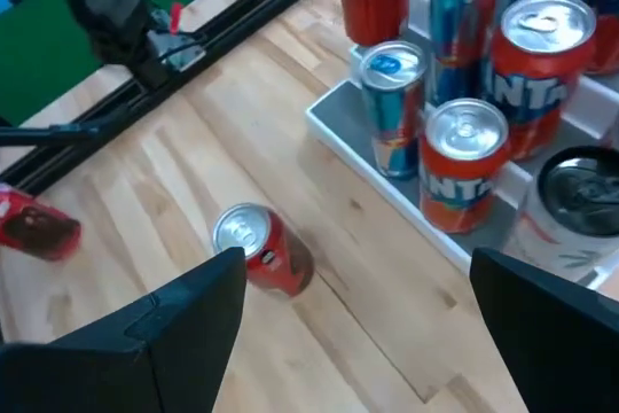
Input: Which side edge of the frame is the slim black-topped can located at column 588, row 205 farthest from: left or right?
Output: left
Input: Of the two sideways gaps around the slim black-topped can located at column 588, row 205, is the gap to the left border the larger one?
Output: yes
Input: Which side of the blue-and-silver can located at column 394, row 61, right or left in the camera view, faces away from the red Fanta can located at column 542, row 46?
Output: left
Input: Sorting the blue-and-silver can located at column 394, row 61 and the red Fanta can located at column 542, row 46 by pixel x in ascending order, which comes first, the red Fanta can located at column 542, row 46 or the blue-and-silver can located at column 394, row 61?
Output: the blue-and-silver can
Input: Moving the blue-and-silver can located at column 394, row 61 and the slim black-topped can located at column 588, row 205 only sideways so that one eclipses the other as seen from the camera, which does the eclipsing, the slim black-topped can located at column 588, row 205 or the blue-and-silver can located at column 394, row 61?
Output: the slim black-topped can
